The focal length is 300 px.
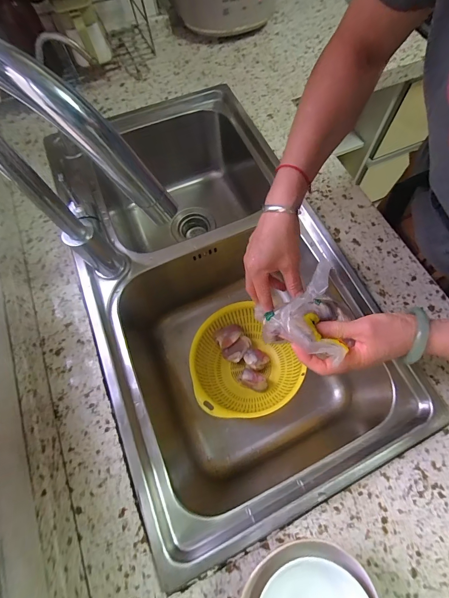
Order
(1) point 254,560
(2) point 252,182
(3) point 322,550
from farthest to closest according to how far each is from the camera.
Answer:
(2) point 252,182, (1) point 254,560, (3) point 322,550

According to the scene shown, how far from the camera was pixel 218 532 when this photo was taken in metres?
0.38

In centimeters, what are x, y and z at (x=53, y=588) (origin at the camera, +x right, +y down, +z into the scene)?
(-16.4, 28.0, 33.6)

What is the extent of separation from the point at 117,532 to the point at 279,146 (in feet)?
2.11

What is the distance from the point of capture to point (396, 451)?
383 mm

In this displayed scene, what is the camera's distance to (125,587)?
1.203 ft

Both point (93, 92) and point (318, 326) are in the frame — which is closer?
point (318, 326)

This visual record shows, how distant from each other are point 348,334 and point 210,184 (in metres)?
0.58

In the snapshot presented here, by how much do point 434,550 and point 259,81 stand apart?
0.85m

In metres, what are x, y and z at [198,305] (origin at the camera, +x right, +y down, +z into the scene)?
(-0.052, 0.008, 0.663)

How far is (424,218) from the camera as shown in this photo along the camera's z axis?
419 millimetres

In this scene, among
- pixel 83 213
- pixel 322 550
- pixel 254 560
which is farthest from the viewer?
pixel 83 213

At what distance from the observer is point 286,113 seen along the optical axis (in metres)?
0.60

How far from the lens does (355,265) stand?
1.558 feet

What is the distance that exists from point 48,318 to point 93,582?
326mm

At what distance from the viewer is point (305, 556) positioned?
315 millimetres

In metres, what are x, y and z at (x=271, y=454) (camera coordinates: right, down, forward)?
(0.084, 0.267, 0.548)

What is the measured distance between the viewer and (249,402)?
1.940 feet

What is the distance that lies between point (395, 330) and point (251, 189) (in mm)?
573

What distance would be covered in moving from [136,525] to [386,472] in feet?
1.00

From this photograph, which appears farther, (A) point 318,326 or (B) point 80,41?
(B) point 80,41

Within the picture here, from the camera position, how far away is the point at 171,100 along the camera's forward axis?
621 millimetres
